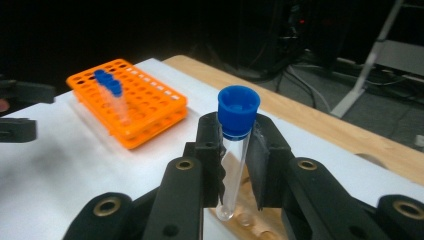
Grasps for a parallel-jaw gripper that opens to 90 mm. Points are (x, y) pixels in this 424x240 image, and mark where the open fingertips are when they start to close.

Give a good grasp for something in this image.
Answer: [[100, 101], [126, 90]]

